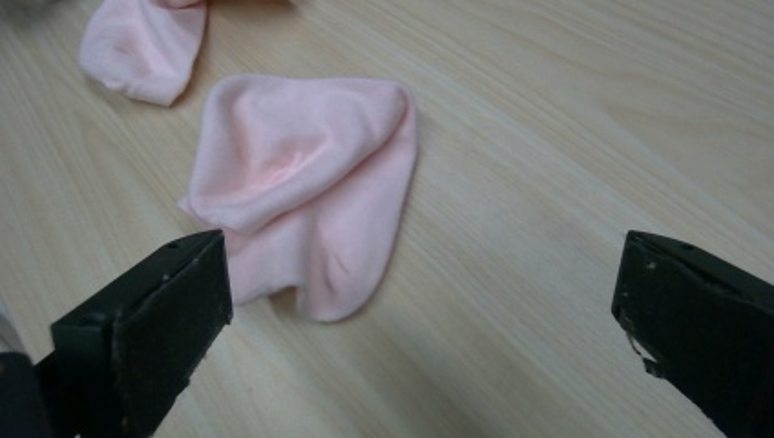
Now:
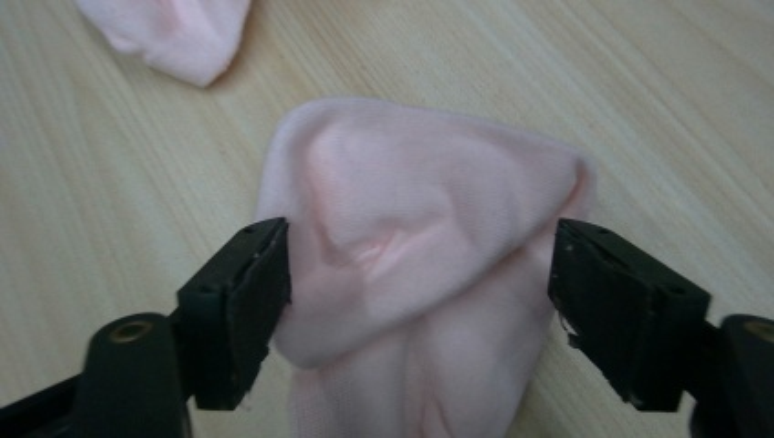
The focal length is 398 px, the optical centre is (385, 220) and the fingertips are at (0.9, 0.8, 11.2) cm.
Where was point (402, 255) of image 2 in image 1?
[301, 168]
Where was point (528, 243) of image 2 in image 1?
[383, 148]
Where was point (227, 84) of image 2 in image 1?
[185, 103]
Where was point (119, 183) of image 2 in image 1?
[112, 175]
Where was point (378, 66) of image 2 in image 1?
[282, 73]
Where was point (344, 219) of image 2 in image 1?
[260, 146]
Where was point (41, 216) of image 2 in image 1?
[55, 205]
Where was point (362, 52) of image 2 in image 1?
[272, 69]
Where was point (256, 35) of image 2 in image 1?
[203, 72]
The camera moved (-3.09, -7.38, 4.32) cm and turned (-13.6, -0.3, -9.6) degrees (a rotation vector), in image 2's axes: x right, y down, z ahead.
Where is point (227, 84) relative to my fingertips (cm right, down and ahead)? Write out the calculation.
Match in image 1: (185, 103)
Lens distortion: small
With the camera's turn undone = (185, 103) rotated by (13.6, 0.3, 9.6) degrees = (197, -46)
Parallax in y = -46 − 84 = -130 px
Pixels from centre = -46 − 220 = -266 px
Depth = (focal length × move down − pixels from centre × move ahead) ÷ parallax = (398 × (-7.38) − (-266) × 4.32) ÷ (-130) = (-2937.24 − (-1149.12)) ÷ (-130) = -1788.12 ÷ (-130) = 13.8 cm
Right of the camera = (x − centre x) × depth ÷ focal length = (227 − 385) × 13.8 ÷ 398 = -5.5 cm
Down from the camera = (y − centre y) × depth ÷ focal length = (84 − 220) × 13.8 ÷ 398 = -4.7 cm
From the fingertips = (right, down, depth) − fingertips = (-5.5, -4.7, 13.8) − (0.9, 0.8, 11.2) = (-6.4, -5.5, 2.6) cm
Between the fingers? no
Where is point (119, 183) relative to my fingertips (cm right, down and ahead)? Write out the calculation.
Match in image 1: (112, 175)
Lens distortion: small
With the camera's turn undone = (112, 175) rotated by (13.6, 0.3, 9.6) degrees = (116, 26)
Parallax in y = 26 − 183 = -157 px
Pixels from centre = 26 − 220 = -194 px
Depth = (focal length × move down − pixels from centre × move ahead) ÷ parallax = (398 × (-7.38) − (-194) × 4.32) ÷ (-157) = (-2937.24 − (-838.08)) ÷ (-157) = -2099.16 ÷ (-157) = 13.4 cm
Right of the camera ≈ -9.1 cm
Down from the camera ≈ -1.2 cm
From the fingertips = (right, down, depth) − fingertips = (-9.1, -1.2, 13.4) − (0.9, 0.8, 11.2) = (-10.0, -2.0, 2.2) cm
Between the fingers? no
